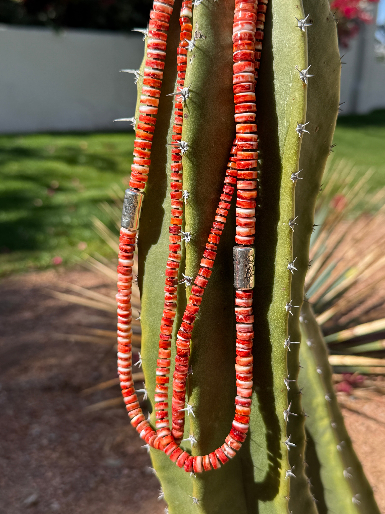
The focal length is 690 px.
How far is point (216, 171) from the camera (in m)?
0.316
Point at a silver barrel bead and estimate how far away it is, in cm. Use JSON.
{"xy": [244, 267], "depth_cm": 30.8}
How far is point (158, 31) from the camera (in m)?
0.315
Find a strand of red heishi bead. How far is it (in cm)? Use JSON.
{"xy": [172, 253], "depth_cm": 32.8}
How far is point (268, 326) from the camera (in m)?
0.325
